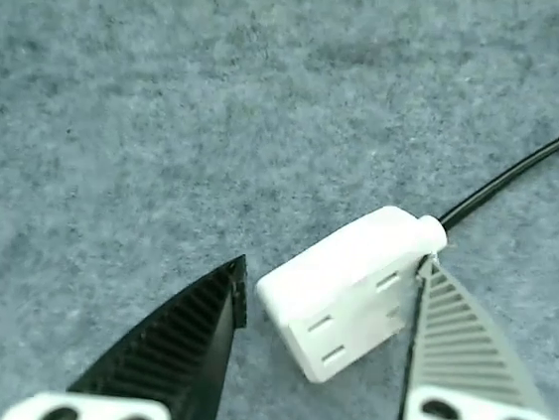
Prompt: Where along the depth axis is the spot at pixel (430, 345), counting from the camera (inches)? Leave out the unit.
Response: 3.6

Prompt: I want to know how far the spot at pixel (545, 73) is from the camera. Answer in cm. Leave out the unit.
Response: 13.7

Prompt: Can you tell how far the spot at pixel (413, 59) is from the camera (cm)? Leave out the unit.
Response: 13.7

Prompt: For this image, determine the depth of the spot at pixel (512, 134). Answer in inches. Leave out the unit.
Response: 5.5

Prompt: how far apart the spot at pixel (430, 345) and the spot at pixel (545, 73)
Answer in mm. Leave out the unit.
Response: 95

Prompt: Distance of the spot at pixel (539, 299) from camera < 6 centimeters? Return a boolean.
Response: false

